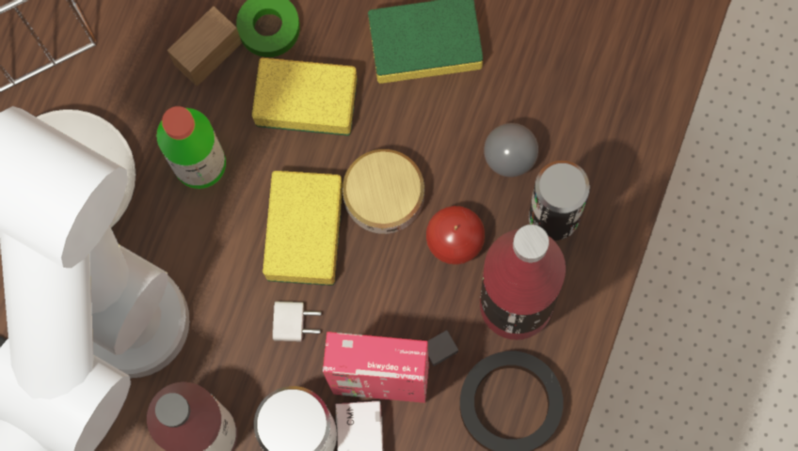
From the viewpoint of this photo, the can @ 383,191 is 5.8 feet away.
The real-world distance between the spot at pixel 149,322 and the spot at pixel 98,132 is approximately 0.8 feet.
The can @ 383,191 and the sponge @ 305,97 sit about 0.4 feet from each other.
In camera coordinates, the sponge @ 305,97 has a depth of 5.8 feet.
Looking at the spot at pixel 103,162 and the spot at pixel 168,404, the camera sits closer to the spot at pixel 103,162.
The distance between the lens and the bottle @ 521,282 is 5.1 feet.
